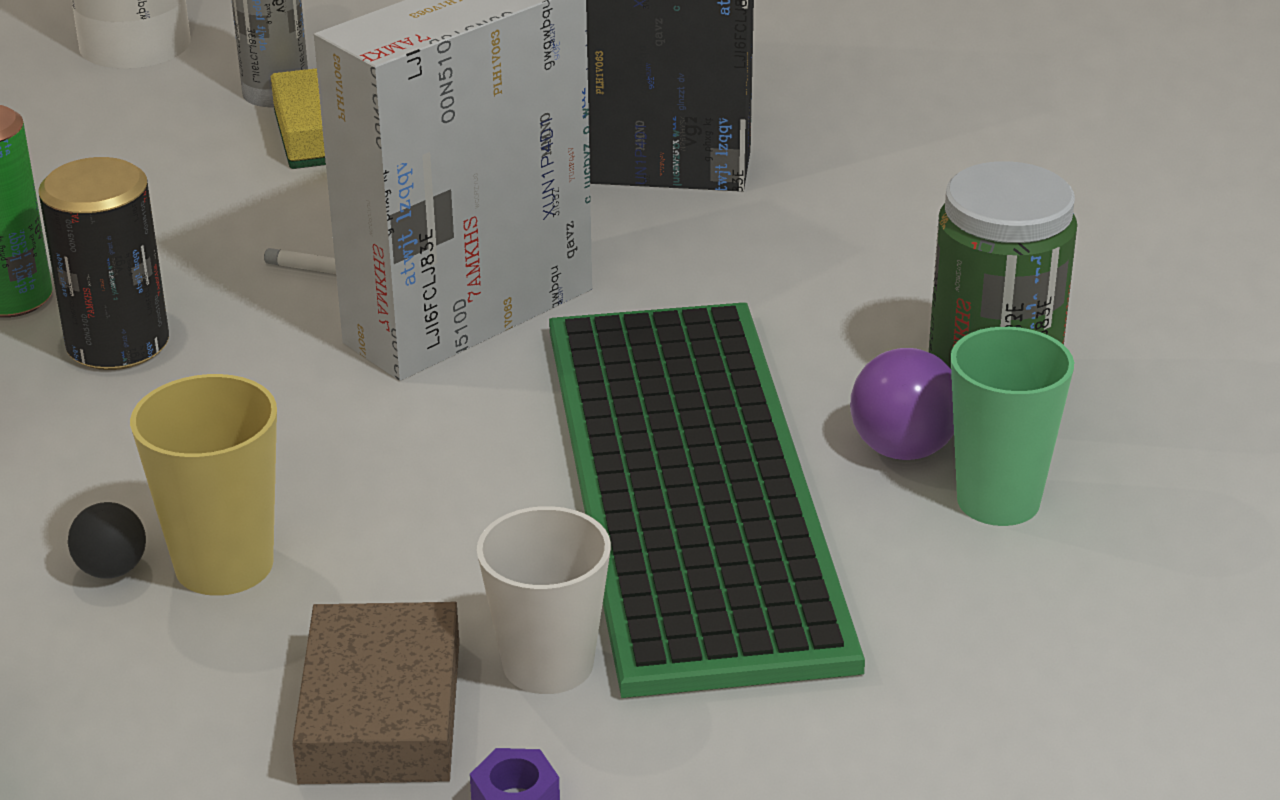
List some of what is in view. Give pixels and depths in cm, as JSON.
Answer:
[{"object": "ball", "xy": [106, 540], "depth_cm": 129.5}, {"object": "box", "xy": [455, 171], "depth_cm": 143.8}]

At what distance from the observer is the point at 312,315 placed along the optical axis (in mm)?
1548

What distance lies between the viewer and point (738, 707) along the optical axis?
1.230 metres

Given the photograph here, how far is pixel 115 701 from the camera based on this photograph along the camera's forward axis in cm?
123.7

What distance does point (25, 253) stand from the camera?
1.526m

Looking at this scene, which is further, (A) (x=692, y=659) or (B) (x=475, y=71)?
(B) (x=475, y=71)

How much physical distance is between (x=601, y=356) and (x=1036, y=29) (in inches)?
23.75

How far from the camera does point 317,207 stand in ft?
5.466

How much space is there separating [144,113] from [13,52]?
0.533ft

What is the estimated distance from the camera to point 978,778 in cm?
118.5

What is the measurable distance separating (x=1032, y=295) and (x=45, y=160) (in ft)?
2.493

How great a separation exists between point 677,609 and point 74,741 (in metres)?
0.323

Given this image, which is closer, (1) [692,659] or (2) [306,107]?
(1) [692,659]

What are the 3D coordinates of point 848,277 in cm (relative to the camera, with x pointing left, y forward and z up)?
(-14.0, 158.3, 8.2)

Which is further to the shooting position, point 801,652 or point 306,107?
point 306,107

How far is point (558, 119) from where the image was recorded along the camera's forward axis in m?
1.481

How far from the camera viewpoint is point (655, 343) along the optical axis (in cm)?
148.9

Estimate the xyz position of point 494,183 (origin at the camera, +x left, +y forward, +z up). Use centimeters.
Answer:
(9.1, 146.6, 13.5)
